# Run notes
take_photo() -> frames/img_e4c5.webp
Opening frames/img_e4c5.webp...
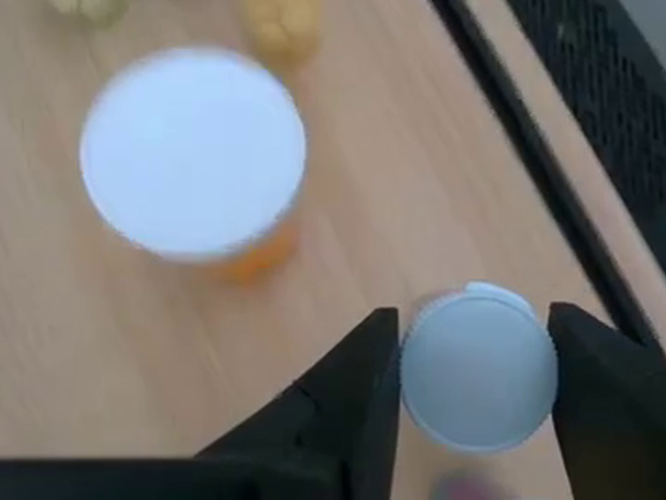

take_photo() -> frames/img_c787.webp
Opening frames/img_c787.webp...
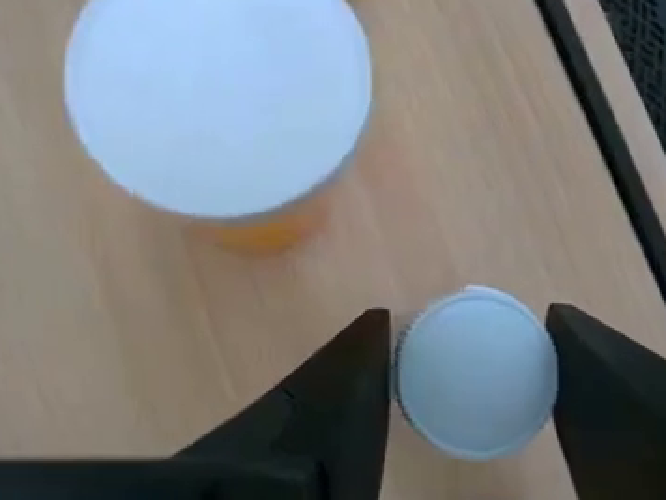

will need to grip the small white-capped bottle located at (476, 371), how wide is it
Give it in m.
0.026 metres
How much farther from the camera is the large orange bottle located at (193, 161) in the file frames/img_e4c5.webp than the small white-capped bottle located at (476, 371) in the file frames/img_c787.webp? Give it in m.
0.026 metres
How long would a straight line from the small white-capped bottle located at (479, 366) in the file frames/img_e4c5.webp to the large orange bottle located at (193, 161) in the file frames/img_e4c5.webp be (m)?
0.070 metres
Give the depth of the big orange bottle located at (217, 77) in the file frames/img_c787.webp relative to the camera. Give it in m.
0.089 metres
